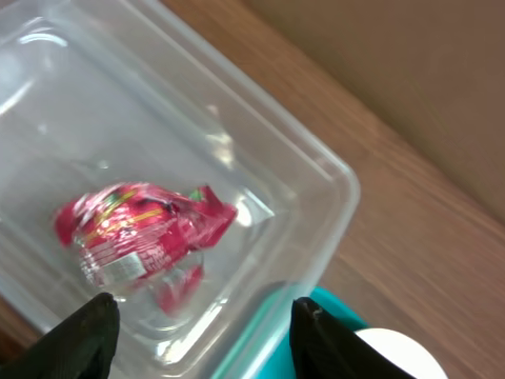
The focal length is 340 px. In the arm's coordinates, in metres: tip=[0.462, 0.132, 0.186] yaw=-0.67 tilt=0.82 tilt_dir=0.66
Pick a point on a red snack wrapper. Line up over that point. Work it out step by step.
Red snack wrapper: at (144, 228)
Where the gripper would land: (145, 308)
Error right in the picture ≈ -0.007 m
Error up in the picture ≈ 0.056 m
Picture right, in the arm's axes = (cos(yaw), sin(yaw)) = (cos(-0.67), sin(-0.67)) = (0.784, -0.621)
Picture up, in the arm's axes = (-sin(yaw), cos(yaw)) = (0.621, 0.784)
Move = error right · picture right + error up · picture up = -0.007 · (0.784, -0.621) + 0.056 · (0.621, 0.784) = (0.029, 0.048) m
Goal = tip + move = (0.462, 0.132) + (0.029, 0.048) = (0.491, 0.180) m
Distance to move = √(0.029² + 0.048²) = 0.056 m
Lined up already (within 0.02 m)? 0.056 ≥ 0.02, so no
